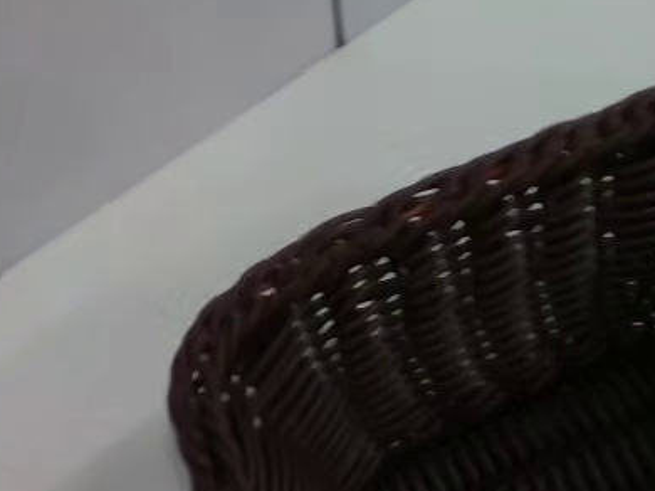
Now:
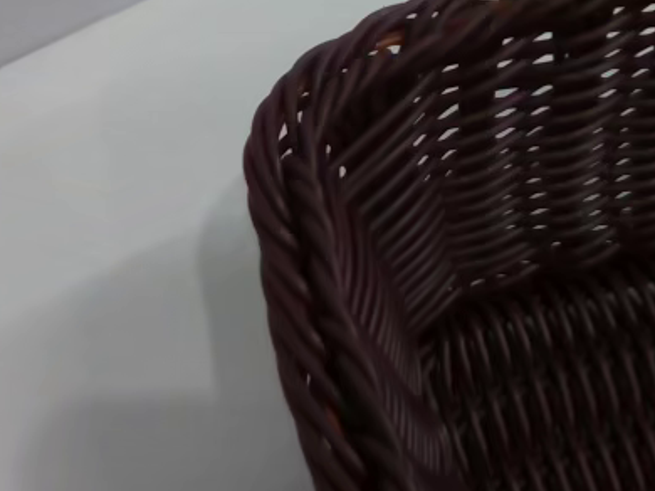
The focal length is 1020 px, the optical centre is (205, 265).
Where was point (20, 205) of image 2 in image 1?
[28, 403]
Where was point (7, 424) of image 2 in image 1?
out of view
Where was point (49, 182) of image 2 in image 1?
[50, 378]
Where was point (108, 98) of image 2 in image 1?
[91, 297]
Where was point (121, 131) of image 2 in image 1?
[106, 325]
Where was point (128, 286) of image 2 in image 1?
[127, 462]
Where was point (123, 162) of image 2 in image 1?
[110, 351]
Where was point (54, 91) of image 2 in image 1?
[46, 298]
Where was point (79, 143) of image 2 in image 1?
[72, 340]
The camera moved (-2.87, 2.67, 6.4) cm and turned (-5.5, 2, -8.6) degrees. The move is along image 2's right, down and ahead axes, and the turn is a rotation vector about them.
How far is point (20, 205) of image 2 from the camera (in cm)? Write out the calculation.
Same point in image 1: (28, 403)
Lens distortion: small
With the camera's turn undone = (28, 403) rotated by (5.5, -2, 8.6) degrees = (-19, 275)
Parallax in y = 275 - 205 = 70 px
Pixels from centre = 275 - 265 = 10 px
Depth = (focal length · move down - pixels from centre · move ahead) / parallax = (1020 · 2.67 - 10 · 6.4) / 70 = (2723.4 - 64) / 70 = 2659.4 / 70 = 38.0 cm
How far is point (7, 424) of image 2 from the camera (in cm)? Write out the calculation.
Same point in image 1: out of view, so can't triangulate
Depth by eye ≈ 34.8 cm
